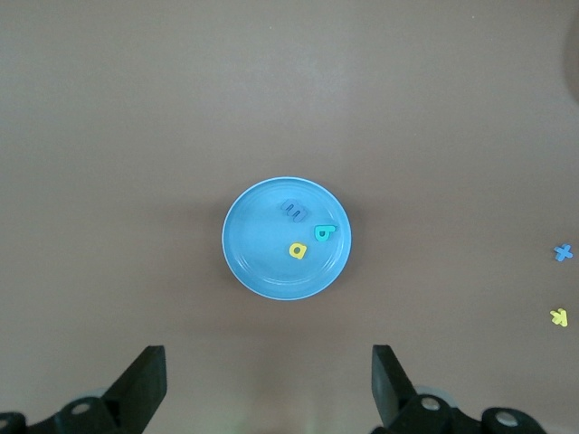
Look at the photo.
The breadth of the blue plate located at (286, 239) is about 19.6 cm.
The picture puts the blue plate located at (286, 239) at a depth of 55.6 cm.
